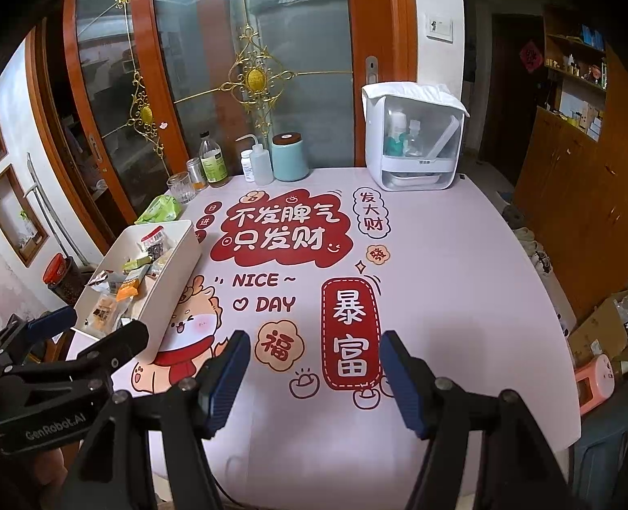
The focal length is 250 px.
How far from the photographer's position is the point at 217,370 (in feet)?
0.266

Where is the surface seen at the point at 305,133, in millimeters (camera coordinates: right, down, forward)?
(-28, -405, 756)

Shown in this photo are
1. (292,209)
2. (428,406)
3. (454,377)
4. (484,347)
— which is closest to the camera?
(428,406)

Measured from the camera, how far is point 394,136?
563 millimetres

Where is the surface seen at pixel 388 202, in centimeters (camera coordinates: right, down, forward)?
(19.7, -14.1, 63.0)

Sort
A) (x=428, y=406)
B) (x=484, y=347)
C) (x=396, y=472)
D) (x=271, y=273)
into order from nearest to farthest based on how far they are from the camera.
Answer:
(x=428, y=406)
(x=396, y=472)
(x=484, y=347)
(x=271, y=273)

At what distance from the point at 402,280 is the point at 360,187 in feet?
1.148

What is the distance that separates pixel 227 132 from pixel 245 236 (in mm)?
440

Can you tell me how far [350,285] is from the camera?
0.449 metres

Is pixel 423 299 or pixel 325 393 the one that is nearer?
pixel 325 393

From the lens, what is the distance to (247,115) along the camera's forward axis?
2.311 feet

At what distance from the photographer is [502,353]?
0.312m

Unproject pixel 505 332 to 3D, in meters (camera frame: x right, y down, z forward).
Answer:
(0.353, 0.136, 0.338)

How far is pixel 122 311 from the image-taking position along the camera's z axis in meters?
0.368

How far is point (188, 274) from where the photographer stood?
0.484 m

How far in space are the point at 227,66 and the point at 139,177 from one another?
2.085ft

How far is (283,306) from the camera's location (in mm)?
428

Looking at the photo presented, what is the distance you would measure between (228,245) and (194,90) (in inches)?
22.29

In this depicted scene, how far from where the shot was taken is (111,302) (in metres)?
0.370

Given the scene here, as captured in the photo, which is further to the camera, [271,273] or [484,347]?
[271,273]

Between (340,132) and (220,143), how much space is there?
416 millimetres

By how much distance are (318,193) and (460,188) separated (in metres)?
0.454

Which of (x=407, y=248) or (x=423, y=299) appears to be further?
(x=407, y=248)
